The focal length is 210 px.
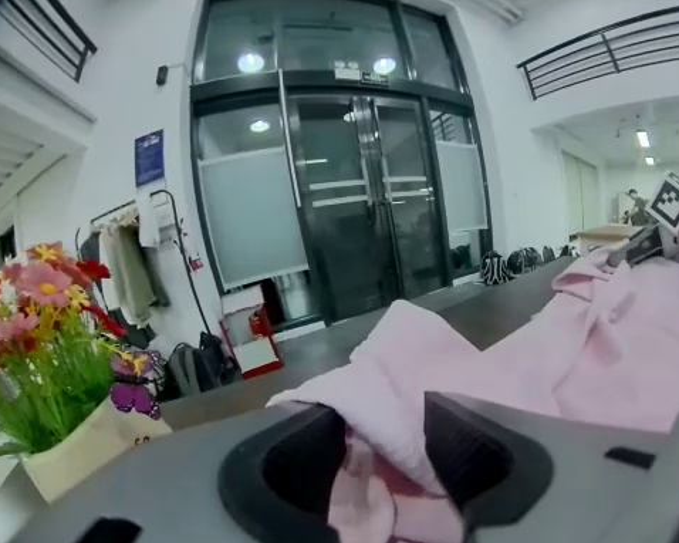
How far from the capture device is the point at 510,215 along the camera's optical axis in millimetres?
2350

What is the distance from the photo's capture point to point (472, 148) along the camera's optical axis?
2.47 meters

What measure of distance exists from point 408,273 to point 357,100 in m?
2.06

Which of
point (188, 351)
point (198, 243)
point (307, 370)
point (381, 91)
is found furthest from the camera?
point (381, 91)

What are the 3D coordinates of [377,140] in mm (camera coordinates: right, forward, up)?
(362, 2152, 1451)

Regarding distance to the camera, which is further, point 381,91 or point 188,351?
point 381,91

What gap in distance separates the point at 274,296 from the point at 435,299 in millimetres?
1778

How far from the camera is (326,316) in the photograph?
2.22 m

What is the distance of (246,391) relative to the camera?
22.4 centimetres

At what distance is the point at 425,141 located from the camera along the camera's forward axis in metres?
2.28

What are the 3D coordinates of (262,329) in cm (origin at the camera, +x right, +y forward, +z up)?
(-60.4, 162.2, -43.3)

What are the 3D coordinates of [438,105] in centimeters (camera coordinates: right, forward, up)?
(118.6, 226.5, 223.0)

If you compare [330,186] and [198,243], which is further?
[330,186]

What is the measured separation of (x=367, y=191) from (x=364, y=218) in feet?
0.96

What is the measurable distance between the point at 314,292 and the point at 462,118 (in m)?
3.12

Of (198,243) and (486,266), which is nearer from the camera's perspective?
(198,243)

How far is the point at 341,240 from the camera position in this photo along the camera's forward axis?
7.295 feet

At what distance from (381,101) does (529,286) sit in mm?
2677

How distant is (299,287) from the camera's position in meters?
2.26

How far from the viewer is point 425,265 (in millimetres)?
2472

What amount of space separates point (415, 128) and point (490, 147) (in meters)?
1.12

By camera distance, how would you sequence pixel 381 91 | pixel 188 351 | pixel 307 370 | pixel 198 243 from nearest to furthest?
pixel 307 370
pixel 188 351
pixel 198 243
pixel 381 91

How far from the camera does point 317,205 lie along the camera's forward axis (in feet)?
6.99
